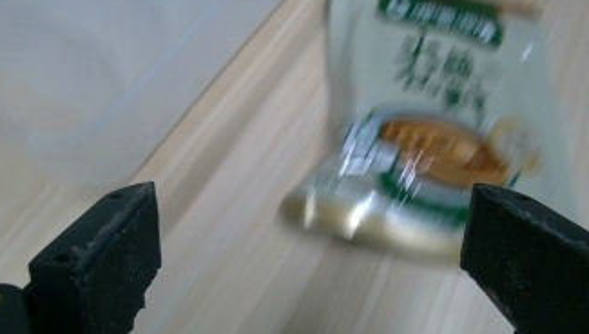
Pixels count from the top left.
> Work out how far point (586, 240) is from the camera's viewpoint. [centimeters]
Looks like 7.0 centimeters.
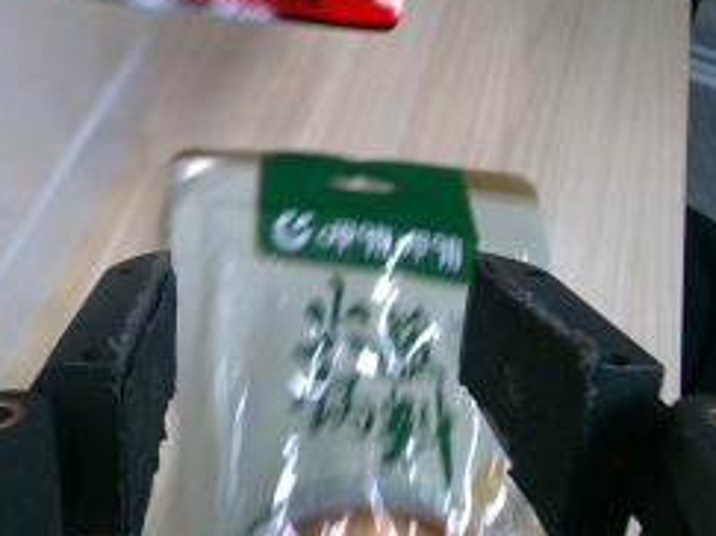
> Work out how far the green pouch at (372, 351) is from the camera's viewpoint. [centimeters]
Looks like 19.0 centimeters.
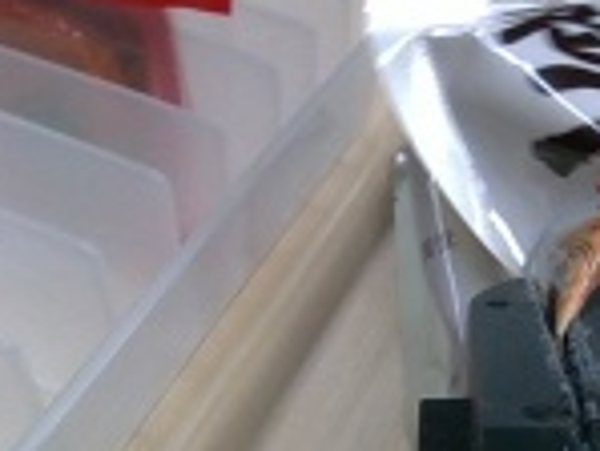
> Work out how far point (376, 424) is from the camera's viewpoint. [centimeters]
Looks like 23.2 centimeters.
